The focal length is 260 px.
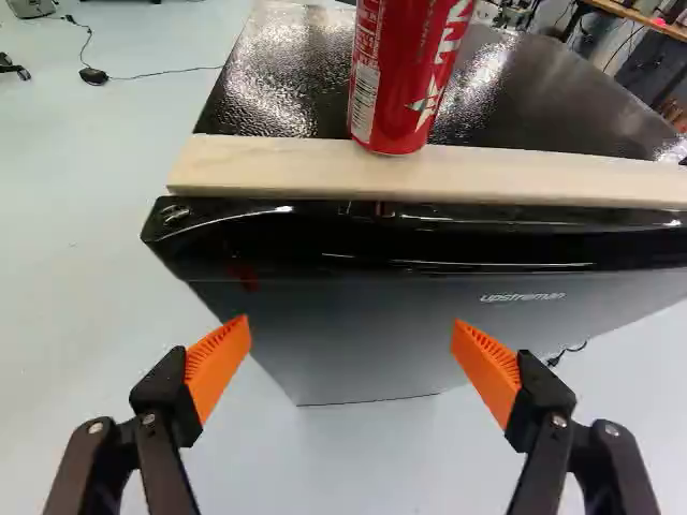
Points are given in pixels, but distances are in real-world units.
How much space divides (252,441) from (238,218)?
788 millimetres

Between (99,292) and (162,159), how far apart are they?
2.539 feet

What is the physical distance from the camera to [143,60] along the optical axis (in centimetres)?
188.7

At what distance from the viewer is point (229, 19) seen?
2551mm

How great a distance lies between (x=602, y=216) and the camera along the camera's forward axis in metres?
0.172

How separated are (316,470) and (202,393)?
0.753 m

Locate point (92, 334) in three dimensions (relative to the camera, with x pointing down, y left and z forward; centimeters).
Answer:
(20.4, 83.8, 80.3)

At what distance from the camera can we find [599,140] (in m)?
0.222

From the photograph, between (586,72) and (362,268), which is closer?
(362,268)

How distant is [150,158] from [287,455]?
1.497 m

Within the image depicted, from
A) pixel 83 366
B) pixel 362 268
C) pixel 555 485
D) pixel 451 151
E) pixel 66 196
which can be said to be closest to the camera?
pixel 555 485

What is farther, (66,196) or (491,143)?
(66,196)

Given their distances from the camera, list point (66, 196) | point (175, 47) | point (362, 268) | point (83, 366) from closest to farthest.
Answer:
point (362, 268), point (83, 366), point (66, 196), point (175, 47)

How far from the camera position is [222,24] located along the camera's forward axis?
2.464 m

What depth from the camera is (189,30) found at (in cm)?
229.3

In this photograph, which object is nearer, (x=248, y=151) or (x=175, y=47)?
(x=248, y=151)

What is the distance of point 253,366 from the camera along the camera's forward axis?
2.672 ft

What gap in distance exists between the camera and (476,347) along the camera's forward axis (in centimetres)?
15.3

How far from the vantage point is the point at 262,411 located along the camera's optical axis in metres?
0.750

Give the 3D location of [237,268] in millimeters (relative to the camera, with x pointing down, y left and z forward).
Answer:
(-1, 68, 150)

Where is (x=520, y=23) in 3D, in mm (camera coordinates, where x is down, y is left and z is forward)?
(-2085, -1387, 2098)

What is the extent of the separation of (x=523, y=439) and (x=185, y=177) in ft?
0.716

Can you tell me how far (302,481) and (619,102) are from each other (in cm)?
95.6
